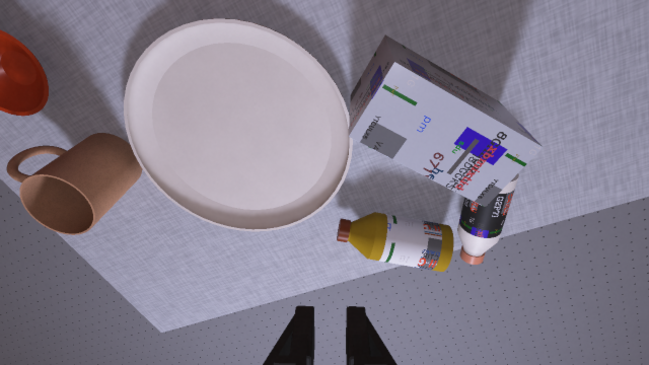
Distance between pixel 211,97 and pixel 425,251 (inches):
12.5
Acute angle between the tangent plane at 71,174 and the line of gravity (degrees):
0
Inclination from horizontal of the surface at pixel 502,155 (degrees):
0
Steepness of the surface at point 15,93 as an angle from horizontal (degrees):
39
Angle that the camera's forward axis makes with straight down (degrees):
32
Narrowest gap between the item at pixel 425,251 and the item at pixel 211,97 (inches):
1.0
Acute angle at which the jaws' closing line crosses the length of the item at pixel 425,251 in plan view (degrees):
10
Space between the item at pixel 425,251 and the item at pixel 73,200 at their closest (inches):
10.8
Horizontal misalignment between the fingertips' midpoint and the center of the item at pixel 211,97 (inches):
6.0
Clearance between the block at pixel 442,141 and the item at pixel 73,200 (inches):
11.4
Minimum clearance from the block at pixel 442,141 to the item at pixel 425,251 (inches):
3.7
